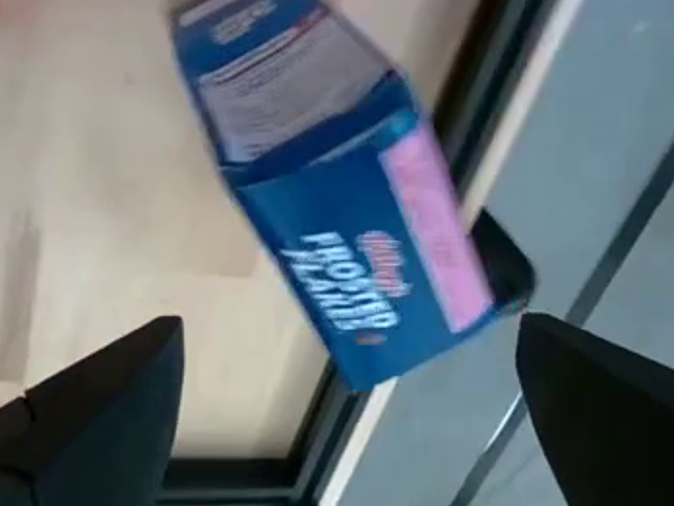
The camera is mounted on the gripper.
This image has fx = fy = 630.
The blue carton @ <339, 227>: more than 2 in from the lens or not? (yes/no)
Yes.

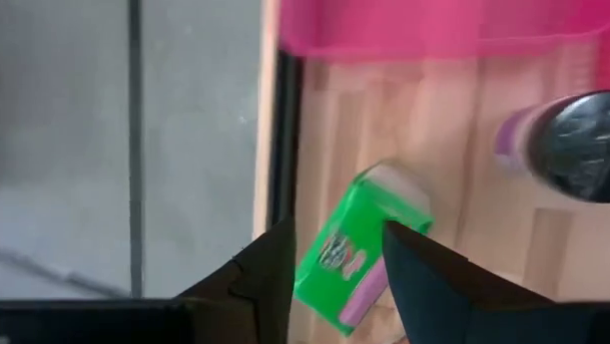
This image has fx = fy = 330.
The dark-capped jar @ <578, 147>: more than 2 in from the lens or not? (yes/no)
Yes.

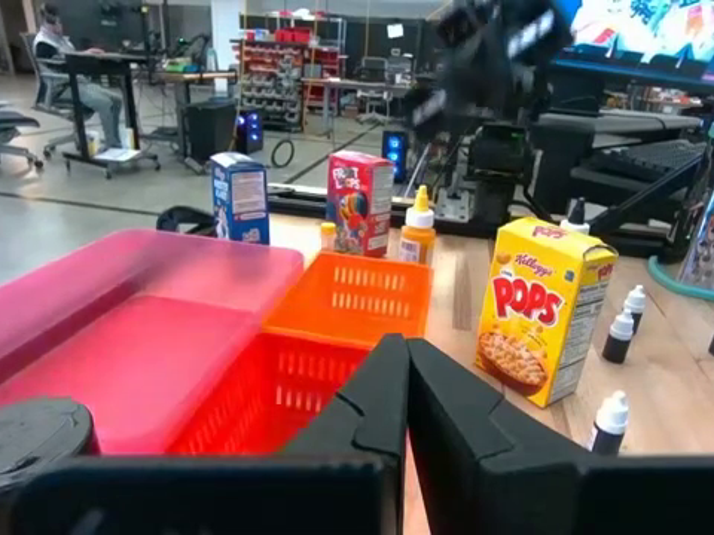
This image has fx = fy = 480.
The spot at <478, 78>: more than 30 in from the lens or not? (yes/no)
No.

